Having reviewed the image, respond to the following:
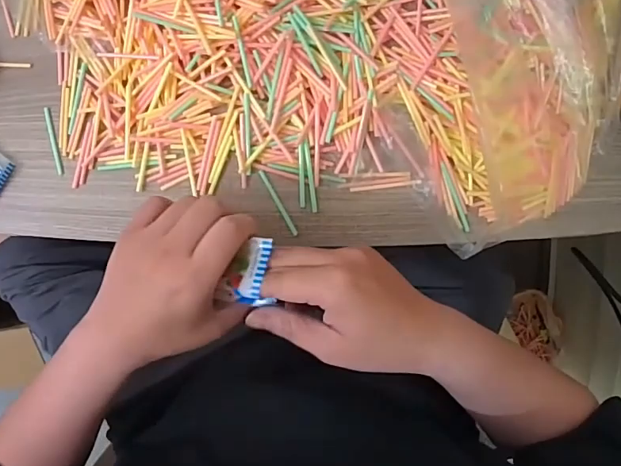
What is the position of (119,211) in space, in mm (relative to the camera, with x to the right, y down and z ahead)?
(-164, -16, 401)

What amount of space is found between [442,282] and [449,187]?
95 mm

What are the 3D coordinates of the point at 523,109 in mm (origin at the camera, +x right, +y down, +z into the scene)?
(192, -97, 393)

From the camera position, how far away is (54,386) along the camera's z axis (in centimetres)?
31.2

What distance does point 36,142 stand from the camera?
1.281 feet

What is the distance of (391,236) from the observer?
418mm

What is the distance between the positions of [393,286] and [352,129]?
14.7cm

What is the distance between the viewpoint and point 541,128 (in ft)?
1.290

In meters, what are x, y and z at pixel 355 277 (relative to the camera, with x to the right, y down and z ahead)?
(0.028, 0.028, 0.305)

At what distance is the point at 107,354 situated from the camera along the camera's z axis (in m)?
0.305

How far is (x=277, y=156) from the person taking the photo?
1.314 feet

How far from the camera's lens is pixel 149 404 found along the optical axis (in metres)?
0.430

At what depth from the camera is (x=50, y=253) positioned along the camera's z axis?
17.96 inches

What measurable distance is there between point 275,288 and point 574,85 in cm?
30.1

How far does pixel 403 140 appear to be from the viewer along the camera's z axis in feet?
1.313
